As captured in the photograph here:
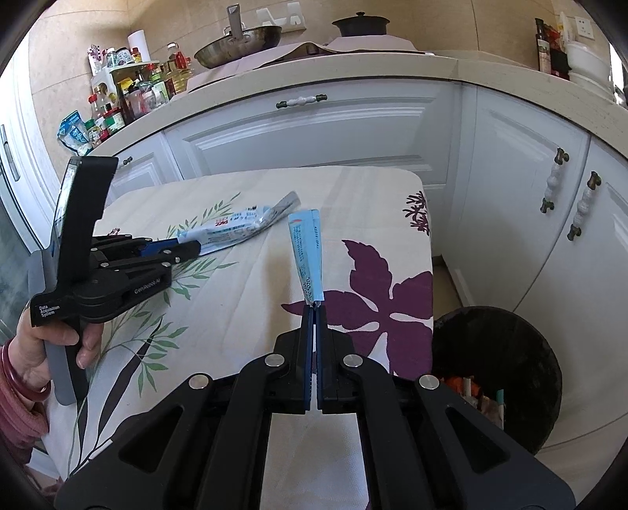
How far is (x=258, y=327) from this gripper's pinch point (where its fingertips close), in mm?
54

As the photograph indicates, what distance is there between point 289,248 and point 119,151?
2.343 feet

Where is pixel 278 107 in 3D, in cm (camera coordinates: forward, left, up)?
(47.7, 8.5, 33.3)

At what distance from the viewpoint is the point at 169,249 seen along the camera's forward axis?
0.19m

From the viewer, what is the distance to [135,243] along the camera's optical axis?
19.1 centimetres

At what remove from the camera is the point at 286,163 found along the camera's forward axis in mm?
598

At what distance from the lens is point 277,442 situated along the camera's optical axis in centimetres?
10.2

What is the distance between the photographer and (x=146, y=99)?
0.53 metres

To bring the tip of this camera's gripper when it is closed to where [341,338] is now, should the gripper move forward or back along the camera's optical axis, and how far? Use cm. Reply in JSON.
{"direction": "back", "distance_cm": 3.4}

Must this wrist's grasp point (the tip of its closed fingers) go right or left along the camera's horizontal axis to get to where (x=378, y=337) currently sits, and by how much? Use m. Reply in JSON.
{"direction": "right", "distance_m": 0.038}

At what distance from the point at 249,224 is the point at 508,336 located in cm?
42.5

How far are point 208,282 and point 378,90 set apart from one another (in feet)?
1.78

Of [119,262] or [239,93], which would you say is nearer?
[119,262]

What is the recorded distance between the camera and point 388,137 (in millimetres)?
549

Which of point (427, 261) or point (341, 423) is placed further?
point (427, 261)

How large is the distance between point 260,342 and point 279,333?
14 mm

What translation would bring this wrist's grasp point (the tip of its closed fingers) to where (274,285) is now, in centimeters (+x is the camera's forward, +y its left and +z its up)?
(5.8, 3.3, 1.1)

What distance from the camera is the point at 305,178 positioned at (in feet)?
1.05

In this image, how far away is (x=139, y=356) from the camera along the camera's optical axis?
15.1 centimetres

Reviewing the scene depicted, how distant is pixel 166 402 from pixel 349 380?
6.0cm

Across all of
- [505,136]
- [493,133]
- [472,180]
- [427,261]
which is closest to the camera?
[427,261]

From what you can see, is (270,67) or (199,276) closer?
(199,276)

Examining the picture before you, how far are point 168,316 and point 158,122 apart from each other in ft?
1.88

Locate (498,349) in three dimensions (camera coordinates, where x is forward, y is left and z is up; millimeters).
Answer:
(304, -316, -166)

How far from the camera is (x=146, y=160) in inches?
21.65

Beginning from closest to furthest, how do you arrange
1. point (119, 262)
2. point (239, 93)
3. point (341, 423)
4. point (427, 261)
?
point (341, 423) < point (119, 262) < point (427, 261) < point (239, 93)

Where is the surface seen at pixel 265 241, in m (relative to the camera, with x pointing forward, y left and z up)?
(0.232, 0.048, 0.012)
